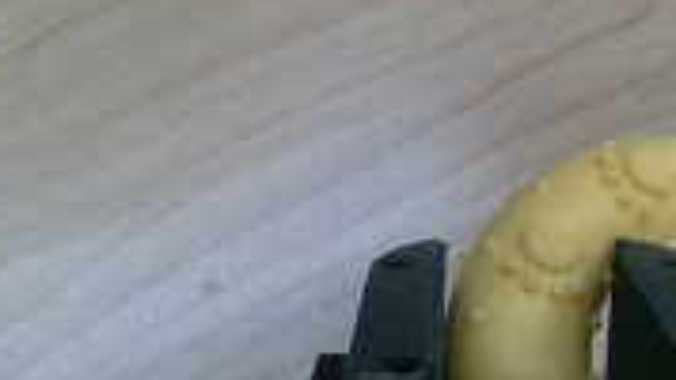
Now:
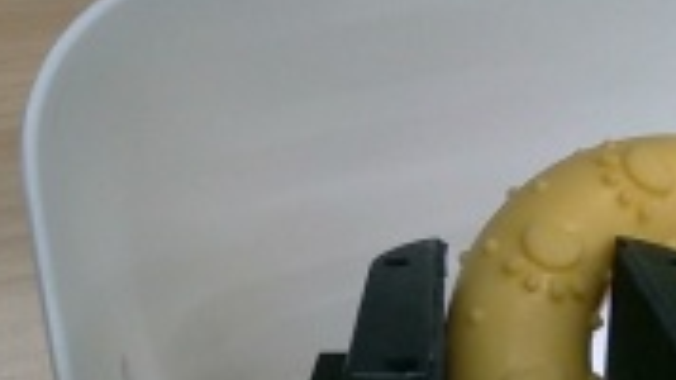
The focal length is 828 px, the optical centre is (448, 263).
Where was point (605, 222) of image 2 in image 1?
moved
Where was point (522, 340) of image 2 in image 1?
moved
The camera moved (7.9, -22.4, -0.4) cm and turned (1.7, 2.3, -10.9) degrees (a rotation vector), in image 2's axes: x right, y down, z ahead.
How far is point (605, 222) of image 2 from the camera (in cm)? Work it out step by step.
Same point in image 1: it moved, so can't triangulate
Estimated depth: about 10.1 cm
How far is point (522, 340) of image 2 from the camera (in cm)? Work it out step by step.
Same point in image 1: it moved, so can't triangulate
Estimated depth: about 9.5 cm
